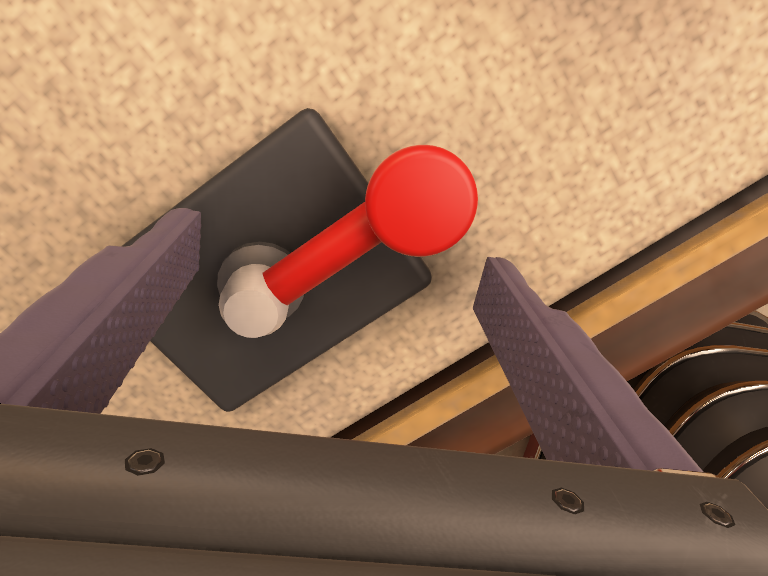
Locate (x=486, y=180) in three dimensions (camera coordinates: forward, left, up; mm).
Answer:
(217, -42, 45)

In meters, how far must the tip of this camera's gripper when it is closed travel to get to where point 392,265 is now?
0.024

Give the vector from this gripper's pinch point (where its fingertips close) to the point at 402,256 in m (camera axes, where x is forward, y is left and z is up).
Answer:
(0.013, -0.023, 0.003)

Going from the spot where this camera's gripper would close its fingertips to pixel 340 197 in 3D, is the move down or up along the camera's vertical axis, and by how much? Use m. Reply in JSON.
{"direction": "up", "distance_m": 0.026}

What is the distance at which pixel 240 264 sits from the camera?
20.9cm

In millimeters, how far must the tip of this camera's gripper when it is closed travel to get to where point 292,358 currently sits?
58

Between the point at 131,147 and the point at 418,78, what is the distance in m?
0.114

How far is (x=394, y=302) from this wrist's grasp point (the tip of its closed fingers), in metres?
0.034

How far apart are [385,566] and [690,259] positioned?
213 millimetres

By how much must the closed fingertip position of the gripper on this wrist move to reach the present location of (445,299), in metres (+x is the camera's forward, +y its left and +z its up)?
(0.031, -0.044, -0.015)

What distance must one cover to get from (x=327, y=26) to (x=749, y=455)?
24.36 inches

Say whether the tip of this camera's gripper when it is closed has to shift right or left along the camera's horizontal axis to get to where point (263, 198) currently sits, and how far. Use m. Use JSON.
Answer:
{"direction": "left", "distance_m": 0.032}

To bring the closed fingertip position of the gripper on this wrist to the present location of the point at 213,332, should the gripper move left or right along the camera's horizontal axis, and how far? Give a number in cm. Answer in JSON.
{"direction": "left", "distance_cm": 5.9}

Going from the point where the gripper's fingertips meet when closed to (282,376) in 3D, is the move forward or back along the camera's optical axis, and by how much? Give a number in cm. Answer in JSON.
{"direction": "forward", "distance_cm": 3.5}

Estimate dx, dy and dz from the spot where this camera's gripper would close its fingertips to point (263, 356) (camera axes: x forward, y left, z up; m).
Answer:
(0.029, 0.039, -0.041)

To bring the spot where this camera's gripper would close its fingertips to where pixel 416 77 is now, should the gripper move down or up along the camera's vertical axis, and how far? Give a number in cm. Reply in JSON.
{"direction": "up", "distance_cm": 7.0}

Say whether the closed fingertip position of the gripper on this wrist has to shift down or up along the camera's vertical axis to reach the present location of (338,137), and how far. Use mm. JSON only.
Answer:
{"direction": "up", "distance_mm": 49}

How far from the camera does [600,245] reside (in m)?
0.232

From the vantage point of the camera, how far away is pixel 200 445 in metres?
0.072

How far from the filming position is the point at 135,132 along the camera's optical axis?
0.200 m
